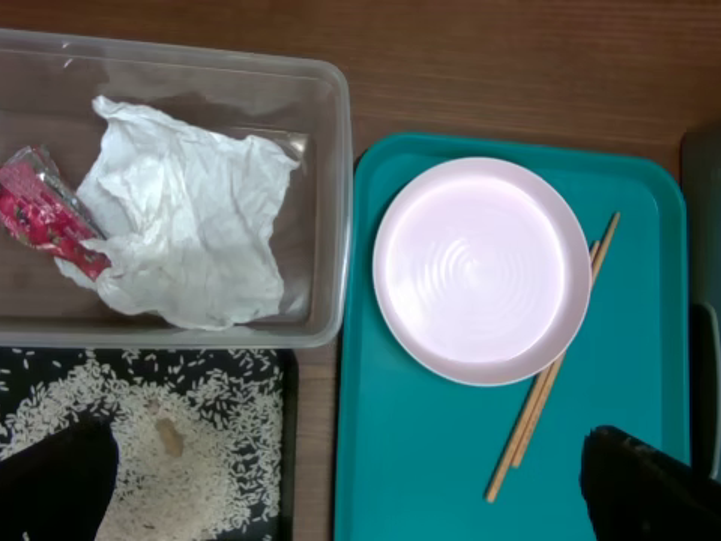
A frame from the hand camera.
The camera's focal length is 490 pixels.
<question>Which direction of camera yaw, right or left, would bring the red wrapper closer to the middle of the image?</question>
<answer>Left.</answer>
<question>If the robot turns its camera a little to the right, does the plate at (481, 262) move toward the middle of the view?</question>
<answer>Yes.</answer>
<question>On which side should I place a label so it sits over the red wrapper, right or left?</question>
<answer>Left.</answer>
<question>Suppose the planner flips the frame vertically. Which side, left or right, holds the plate at (481, 262)?</question>
<answer>Right.</answer>
